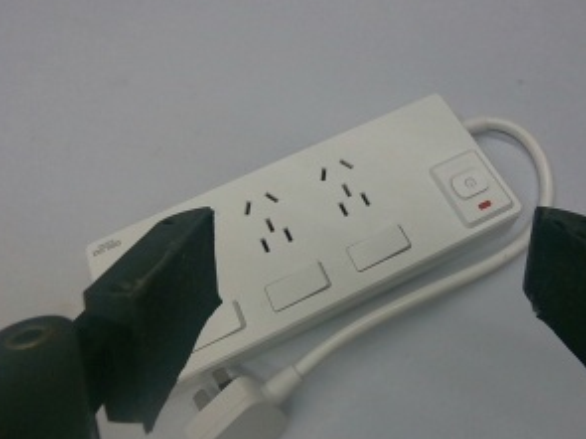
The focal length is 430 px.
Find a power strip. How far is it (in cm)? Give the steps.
Position in the image: (342, 219)
Edge pixels: (271, 166), (338, 310)
Apparent size = √((338 - 271)² + (310 - 166)²) = 159 px
Physical size ≈ 8.5 cm
Distance = focal length × physical size / apparent size = 430 × 8.5 / 159 = 23.0 cm
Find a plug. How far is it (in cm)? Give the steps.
Position in the image: (239, 420)
Edge pixels: (199, 408), (279, 408)
Apparent size = 279 - 199 = 80 px
Physical size ≈ 3.4 cm
Distance = focal length × physical size / apparent size = 430 × 3.4 / 80 = 18.3 cm
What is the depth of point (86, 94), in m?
0.299
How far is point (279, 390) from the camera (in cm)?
19.1
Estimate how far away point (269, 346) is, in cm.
21.5
